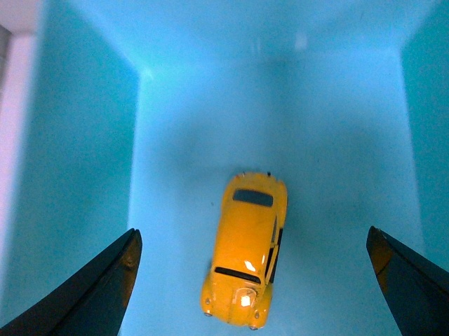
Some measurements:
I need to know whether the yellow beetle toy is less than 3 centimeters from the hand's fingertips. No.
